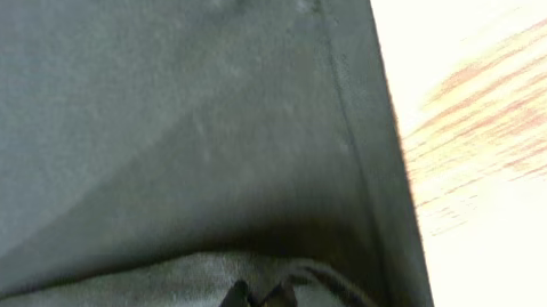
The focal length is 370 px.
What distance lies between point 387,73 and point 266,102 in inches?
1.85

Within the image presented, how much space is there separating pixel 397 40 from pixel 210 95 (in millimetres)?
74

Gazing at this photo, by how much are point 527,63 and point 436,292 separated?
94mm

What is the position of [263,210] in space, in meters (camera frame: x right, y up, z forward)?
(-0.005, -0.025, 0.159)

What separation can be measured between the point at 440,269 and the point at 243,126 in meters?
0.100

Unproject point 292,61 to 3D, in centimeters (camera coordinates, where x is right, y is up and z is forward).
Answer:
(0.7, 3.6, 14.5)

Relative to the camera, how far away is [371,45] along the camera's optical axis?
0.140 meters

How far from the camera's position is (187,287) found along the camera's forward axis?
0.165 m

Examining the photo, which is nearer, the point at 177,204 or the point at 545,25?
the point at 545,25

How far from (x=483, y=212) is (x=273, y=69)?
0.097 metres

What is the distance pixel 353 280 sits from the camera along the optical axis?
158 millimetres

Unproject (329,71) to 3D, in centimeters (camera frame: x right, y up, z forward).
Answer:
(2.1, 3.1, 14.5)

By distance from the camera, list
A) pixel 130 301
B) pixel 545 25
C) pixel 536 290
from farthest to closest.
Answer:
pixel 130 301 → pixel 536 290 → pixel 545 25

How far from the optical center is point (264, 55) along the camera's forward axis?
146 mm

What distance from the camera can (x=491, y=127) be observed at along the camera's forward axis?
135 millimetres

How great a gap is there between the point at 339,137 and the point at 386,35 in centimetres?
4.1

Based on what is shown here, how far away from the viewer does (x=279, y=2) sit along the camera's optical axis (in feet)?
0.462

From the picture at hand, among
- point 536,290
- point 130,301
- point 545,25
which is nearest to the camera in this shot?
point 545,25

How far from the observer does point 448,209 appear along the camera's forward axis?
147 millimetres

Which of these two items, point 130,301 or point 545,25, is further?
point 130,301

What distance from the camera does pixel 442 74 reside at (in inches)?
5.34

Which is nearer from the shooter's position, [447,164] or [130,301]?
[447,164]

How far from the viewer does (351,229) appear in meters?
0.154
